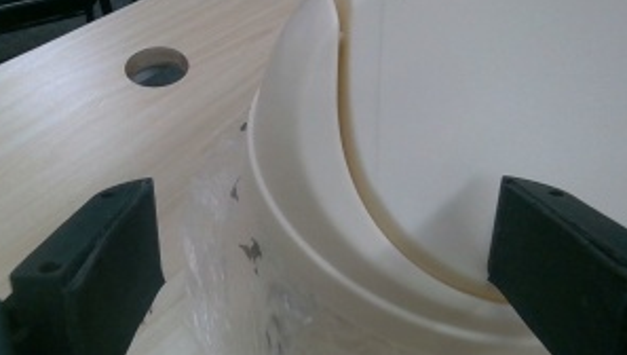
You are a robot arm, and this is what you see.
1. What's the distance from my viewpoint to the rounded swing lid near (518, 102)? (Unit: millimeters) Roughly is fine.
121 mm
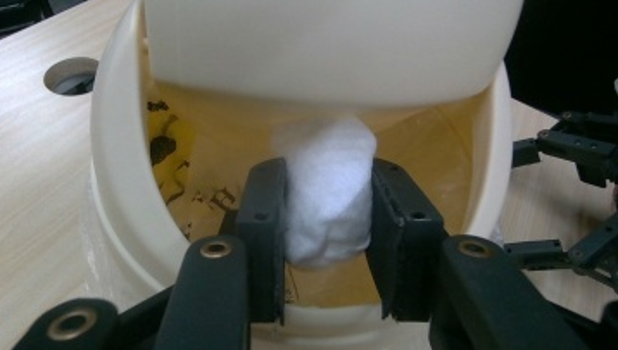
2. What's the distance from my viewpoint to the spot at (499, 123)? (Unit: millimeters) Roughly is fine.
114 mm
